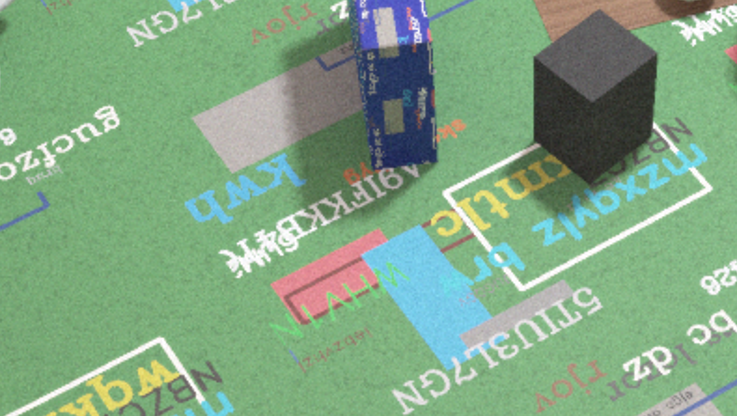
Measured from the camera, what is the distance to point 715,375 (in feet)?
3.038

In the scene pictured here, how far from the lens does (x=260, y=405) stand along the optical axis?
0.930 meters

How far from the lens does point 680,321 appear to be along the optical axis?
943 millimetres

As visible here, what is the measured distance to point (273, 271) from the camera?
38.22 inches

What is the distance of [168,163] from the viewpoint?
3.314ft
